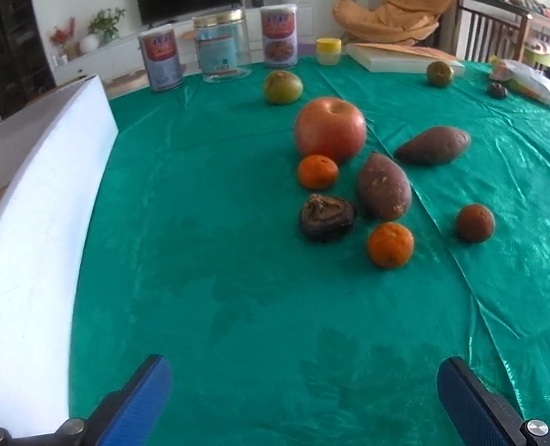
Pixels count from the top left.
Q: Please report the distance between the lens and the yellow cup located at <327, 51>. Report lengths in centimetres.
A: 52.8 cm
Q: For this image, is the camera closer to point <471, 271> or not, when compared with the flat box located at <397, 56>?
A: yes
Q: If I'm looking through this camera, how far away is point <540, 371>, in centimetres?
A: 13.8 cm
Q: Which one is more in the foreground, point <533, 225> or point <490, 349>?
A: point <490, 349>
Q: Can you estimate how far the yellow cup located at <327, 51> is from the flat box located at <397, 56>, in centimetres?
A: 13.0 cm
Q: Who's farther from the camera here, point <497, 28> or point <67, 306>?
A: point <497, 28>
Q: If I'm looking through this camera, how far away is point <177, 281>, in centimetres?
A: 22.3 cm
